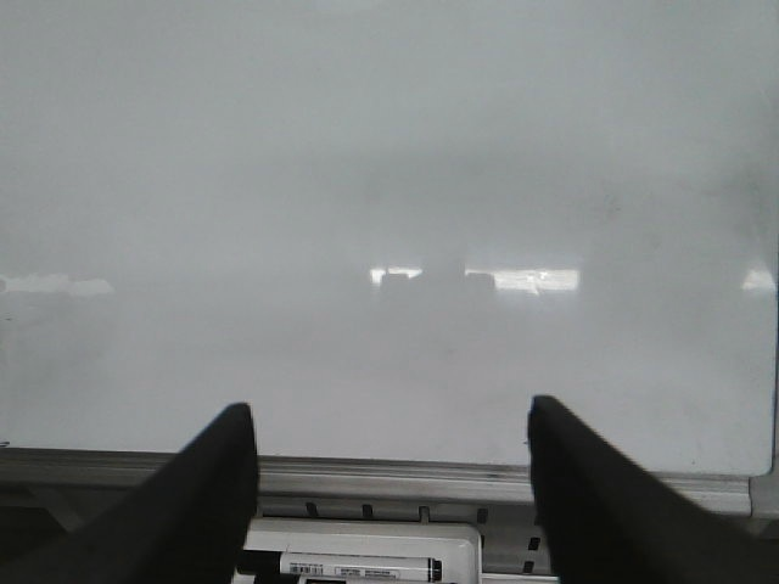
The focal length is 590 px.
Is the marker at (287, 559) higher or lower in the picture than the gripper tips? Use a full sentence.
The marker at (287, 559) is lower in the picture.

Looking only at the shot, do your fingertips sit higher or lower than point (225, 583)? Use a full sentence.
The fingertips are higher in the shot.

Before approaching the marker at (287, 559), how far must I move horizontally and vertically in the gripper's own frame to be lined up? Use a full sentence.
Move the gripper 7.2 cm to the left and 26.2 cm down.

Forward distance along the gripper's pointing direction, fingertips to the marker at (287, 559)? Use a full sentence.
The along-axis distance from the fingertips to the marker at (287, 559) works out to 22.9 cm.

